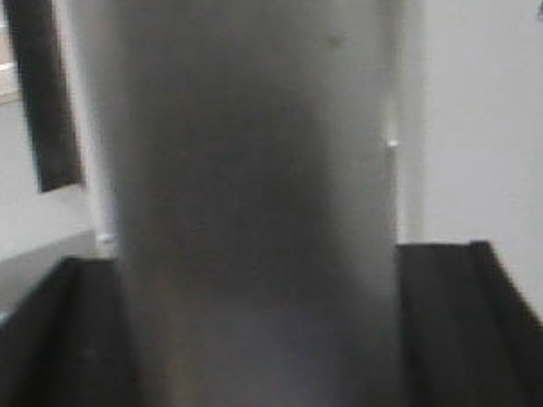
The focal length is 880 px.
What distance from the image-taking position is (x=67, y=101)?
0.270 m

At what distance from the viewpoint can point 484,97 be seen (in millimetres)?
224

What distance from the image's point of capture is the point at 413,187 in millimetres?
237

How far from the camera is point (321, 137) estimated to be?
0.088 meters

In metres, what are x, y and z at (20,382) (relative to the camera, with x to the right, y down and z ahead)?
(-0.023, 0.016, 0.086)

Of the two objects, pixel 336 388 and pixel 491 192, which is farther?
pixel 491 192

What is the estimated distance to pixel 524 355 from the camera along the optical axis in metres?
0.091

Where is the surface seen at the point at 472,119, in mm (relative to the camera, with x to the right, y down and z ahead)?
(51, -21, 226)

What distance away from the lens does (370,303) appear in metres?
0.094

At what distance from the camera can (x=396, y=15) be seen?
211 mm

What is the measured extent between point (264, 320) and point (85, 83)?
0.097 ft

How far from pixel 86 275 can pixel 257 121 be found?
0.110 feet

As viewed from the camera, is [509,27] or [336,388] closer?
[336,388]

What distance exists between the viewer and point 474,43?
21.5 centimetres

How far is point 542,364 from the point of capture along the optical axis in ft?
0.295

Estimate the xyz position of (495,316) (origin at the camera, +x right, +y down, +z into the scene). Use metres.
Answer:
(0.023, 0.012, 0.096)

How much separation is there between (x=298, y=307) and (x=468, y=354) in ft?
0.056

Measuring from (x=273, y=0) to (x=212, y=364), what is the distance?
0.122ft
